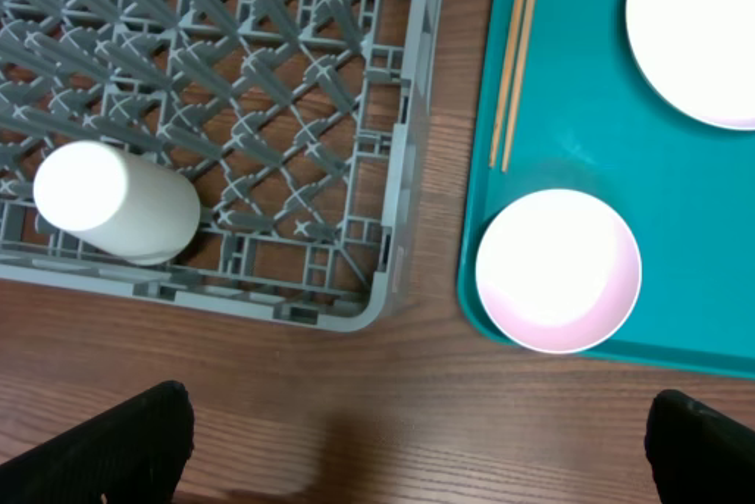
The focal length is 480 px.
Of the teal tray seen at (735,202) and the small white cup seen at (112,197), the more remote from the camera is the teal tray.
